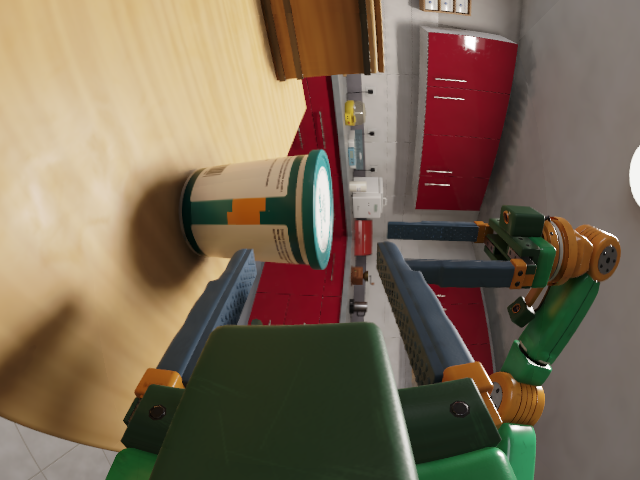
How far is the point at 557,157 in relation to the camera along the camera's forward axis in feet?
4.510

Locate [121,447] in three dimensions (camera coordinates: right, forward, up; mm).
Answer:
(-150, 142, -156)

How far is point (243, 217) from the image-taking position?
0.228 m

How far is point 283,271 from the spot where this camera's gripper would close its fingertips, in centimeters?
232.4

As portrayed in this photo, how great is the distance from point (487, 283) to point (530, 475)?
0.775 ft

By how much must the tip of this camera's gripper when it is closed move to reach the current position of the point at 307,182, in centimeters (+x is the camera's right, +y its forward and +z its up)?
(-0.7, 4.5, 5.4)

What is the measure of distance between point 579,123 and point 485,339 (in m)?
1.835

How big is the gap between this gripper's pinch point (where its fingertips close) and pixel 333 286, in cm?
216.1

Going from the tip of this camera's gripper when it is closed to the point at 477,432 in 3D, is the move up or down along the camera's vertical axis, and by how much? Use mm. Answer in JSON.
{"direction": "down", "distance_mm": 28}

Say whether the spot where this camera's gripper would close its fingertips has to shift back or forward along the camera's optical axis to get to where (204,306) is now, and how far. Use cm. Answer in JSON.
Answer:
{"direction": "back", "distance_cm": 5.9}

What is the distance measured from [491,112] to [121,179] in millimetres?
2330

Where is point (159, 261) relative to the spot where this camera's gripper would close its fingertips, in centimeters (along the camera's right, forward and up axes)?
(-13.2, 4.9, -0.7)

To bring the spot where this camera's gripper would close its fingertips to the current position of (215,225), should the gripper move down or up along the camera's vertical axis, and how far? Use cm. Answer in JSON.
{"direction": "up", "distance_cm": 2.3}

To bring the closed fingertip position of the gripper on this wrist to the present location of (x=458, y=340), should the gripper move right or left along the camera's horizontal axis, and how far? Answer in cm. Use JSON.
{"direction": "right", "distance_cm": 4.8}

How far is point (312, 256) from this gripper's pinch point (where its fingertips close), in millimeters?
61

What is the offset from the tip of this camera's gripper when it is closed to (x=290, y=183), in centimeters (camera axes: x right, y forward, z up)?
(-2.0, 5.2, 5.5)

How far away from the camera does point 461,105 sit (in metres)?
1.787

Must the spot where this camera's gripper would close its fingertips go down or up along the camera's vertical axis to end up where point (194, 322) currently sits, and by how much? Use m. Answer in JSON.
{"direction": "down", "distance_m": 0.021}

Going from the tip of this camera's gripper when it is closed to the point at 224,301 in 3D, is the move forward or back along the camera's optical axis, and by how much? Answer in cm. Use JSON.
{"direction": "back", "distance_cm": 5.4}

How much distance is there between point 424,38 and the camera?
157.6 centimetres
